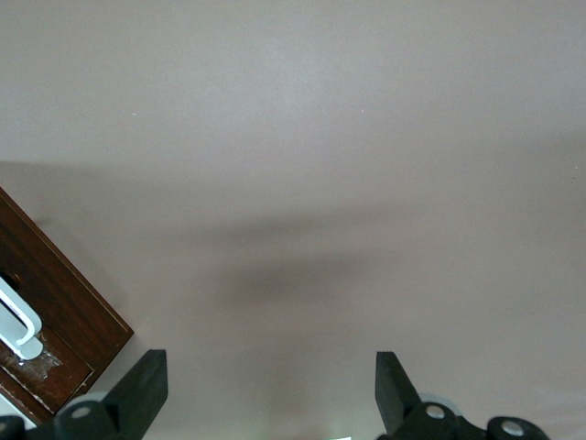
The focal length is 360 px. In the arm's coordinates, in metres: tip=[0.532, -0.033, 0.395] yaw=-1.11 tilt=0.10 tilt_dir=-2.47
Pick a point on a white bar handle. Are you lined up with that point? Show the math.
White bar handle: pixel (16, 335)
Where the gripper would land: (280, 191)
Error right in the image ~ -0.307 m
Error up in the image ~ -0.135 m
Image right, in the arm's axes = (cos(yaw), sin(yaw)) = (cos(-1.11), sin(-1.11)) = (0.445, -0.896)
Image up, in the arm's axes = (-sin(yaw), cos(yaw)) = (0.896, 0.445)
Move = error right * image right + error up * image up = -0.307 * (0.445, -0.896) + (-0.135) * (0.896, 0.445) = (-0.258, 0.215) m
Goal = tip + move = (0.532, -0.033) + (-0.258, 0.215) = (0.274, 0.182) m
Distance to move = sqrt((-0.258)**2 + 0.215**2) = 0.336 m
Lined up (within 0.02 m)? 0.336 >= 0.02, so no
